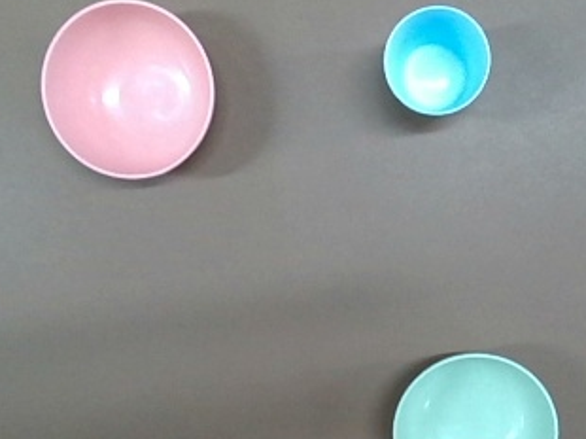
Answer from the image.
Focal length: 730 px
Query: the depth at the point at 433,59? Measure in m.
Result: Its depth is about 0.595 meters.
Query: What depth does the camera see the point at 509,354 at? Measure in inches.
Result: Approximately 23.9 inches.
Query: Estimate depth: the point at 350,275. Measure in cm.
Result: Roughly 62.7 centimeters from the viewpoint.
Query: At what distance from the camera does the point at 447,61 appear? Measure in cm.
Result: The depth is 59.4 centimeters.
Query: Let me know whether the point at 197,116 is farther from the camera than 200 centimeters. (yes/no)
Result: No.
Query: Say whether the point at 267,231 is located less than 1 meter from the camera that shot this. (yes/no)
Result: Yes.
